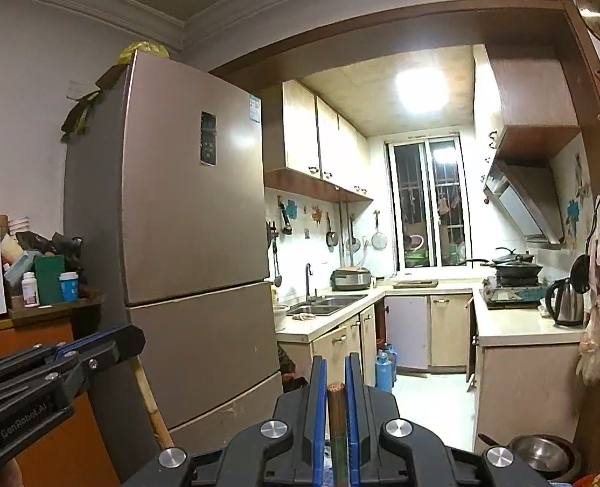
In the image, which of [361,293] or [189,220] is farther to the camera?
[361,293]

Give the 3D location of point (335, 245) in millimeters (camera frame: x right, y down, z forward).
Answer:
(348, 21, 3277)

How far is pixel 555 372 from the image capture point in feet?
3.296

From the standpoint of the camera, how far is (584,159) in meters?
1.022

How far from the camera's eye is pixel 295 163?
1.916m

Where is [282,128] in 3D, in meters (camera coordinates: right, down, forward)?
(-0.109, -0.664, 1.835)

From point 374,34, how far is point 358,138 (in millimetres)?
1911

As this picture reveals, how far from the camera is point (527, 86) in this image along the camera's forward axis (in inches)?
41.94

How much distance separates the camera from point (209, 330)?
920 millimetres

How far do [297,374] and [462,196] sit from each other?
2.473m

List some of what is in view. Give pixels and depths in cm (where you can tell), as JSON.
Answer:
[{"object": "darker chopstick", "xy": [341, 474]}, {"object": "tall fridge", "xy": [194, 254], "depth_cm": 90.4}]

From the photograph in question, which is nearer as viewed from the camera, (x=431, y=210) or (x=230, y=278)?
(x=230, y=278)

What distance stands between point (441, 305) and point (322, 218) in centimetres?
134.0

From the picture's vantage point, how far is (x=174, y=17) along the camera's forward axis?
1463 mm

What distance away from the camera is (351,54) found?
1.341 meters

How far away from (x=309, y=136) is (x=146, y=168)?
58.26 inches

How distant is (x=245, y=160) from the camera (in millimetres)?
1114

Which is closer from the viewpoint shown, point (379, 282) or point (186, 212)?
point (186, 212)
